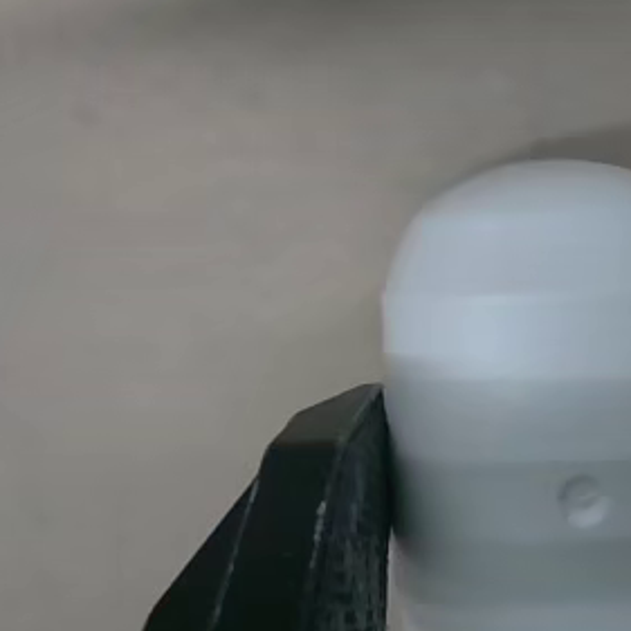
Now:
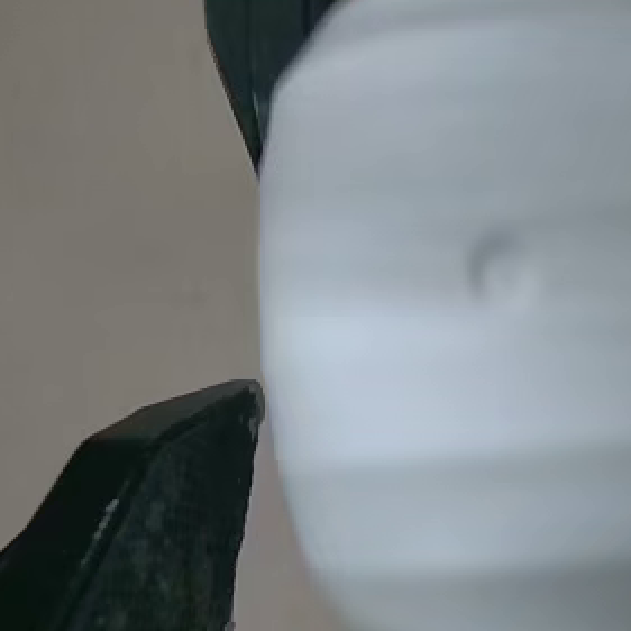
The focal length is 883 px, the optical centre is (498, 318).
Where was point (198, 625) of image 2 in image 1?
on the gripper
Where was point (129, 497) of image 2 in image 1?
on the gripper
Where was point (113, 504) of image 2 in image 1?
on the gripper
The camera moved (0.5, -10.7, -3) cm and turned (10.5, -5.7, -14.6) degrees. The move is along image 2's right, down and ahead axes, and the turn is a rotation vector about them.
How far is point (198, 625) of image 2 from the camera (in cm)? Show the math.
In image 1: it moves with the camera, so can't triangulate
Depth by eye ≈ 7.9 cm
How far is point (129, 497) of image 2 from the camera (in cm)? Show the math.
In image 1: it moves with the camera, so can't triangulate
Depth by eye ≈ 6.9 cm
